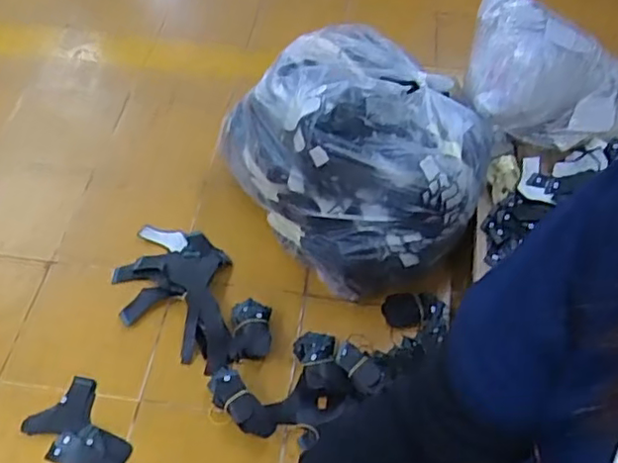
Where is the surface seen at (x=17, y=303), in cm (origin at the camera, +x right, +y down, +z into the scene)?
(-42.4, 10.4, 91.6)

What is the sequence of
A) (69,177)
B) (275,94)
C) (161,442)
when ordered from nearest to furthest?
(161,442)
(275,94)
(69,177)

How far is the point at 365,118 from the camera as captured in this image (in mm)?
834

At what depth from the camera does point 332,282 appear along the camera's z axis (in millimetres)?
948

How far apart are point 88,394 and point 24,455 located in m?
0.103

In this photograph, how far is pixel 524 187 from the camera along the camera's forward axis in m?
0.910

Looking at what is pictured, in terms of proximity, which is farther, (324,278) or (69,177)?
(69,177)

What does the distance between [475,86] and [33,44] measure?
0.990m

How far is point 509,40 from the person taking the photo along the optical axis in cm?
92.9

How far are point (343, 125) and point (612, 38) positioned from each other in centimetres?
93.3

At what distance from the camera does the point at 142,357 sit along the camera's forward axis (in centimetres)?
89.0

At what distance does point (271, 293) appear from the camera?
95.6cm

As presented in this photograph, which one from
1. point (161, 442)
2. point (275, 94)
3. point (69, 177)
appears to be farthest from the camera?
point (69, 177)

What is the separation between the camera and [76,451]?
2.610ft

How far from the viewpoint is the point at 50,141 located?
3.755 feet

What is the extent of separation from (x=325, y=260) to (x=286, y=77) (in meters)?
0.270

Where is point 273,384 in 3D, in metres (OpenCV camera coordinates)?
(-0.049, 0.215, 0.885)

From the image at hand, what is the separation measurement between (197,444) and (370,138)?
1.497 ft

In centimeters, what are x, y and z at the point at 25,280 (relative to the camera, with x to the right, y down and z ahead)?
(-42.3, 7.3, 93.9)

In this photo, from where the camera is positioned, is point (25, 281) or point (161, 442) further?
point (25, 281)

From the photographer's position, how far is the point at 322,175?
849 millimetres

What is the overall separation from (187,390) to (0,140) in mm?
620
